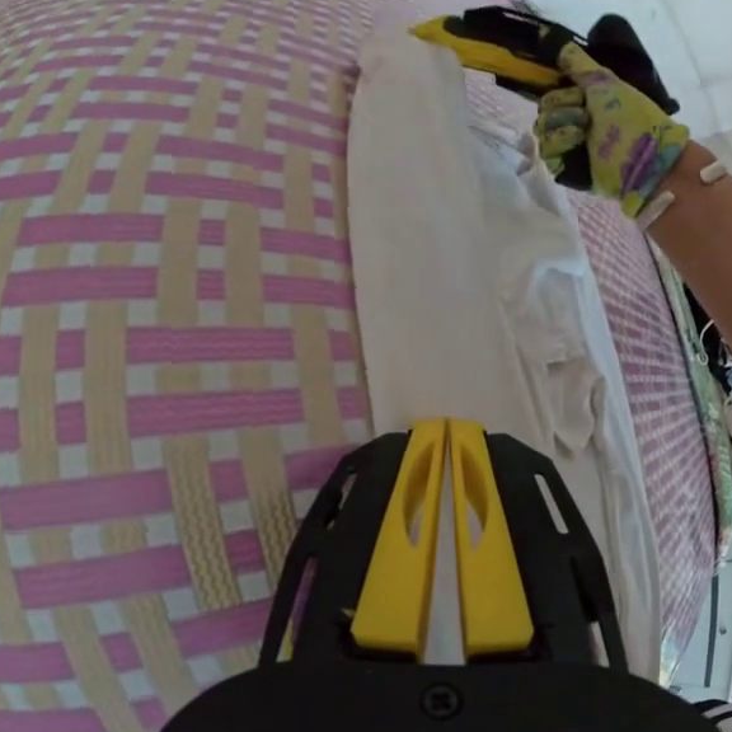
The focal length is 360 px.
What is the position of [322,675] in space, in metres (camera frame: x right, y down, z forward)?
(-0.010, 0.048, 0.044)

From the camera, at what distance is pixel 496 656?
0.159 feet

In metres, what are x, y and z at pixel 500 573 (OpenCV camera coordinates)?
(0.026, 0.043, 0.062)

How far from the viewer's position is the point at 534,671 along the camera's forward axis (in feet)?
0.123

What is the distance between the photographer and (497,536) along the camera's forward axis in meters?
0.070

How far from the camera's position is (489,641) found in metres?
0.050

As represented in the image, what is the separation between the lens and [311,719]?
1.48 inches

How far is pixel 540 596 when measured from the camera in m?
0.055

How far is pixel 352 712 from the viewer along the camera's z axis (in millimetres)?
38

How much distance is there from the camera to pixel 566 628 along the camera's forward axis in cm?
4.7

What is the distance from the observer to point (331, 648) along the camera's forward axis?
0.176ft
